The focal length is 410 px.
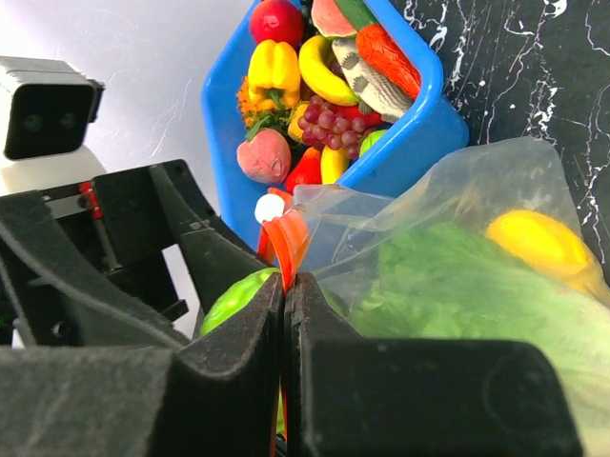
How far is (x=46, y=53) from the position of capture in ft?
2.09

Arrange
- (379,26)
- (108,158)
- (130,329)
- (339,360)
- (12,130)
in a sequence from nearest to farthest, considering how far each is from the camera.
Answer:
(339,360) < (130,329) < (12,130) < (379,26) < (108,158)

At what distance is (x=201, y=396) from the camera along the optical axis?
3.7cm

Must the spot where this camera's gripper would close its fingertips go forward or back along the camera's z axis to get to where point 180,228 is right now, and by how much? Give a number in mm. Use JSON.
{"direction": "forward", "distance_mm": 95}

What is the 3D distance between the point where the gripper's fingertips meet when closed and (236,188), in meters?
0.43

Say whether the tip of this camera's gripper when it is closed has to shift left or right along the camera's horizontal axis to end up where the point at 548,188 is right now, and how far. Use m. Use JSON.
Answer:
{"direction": "right", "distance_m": 0.216}

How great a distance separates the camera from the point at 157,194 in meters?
0.25

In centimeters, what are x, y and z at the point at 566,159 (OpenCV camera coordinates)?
(22.7, -6.0, 35.3)

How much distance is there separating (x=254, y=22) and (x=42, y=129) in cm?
44.4

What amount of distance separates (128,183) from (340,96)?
0.33 meters

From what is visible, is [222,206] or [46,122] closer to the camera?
[46,122]

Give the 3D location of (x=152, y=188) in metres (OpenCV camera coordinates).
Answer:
(-0.090, -0.024, 0.246)

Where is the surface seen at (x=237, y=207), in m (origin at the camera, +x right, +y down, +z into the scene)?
(-0.087, -0.028, 0.540)

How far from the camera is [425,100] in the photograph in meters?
0.32

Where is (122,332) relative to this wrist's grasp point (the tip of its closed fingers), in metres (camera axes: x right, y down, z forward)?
(-0.069, 0.025, 0.022)

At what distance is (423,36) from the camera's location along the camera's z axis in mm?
510

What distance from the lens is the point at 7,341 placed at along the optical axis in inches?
10.33

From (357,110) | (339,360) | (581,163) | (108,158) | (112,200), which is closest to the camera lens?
(339,360)

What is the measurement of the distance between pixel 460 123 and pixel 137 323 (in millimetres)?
354

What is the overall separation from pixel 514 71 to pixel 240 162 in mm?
337

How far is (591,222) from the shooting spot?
328mm

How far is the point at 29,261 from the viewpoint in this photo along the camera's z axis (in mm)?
165

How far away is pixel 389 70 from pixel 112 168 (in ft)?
1.65

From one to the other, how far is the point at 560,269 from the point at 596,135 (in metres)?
0.13

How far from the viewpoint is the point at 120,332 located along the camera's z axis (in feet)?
0.56

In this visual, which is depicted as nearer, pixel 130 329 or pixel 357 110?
pixel 130 329

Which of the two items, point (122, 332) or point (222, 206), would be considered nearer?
point (122, 332)
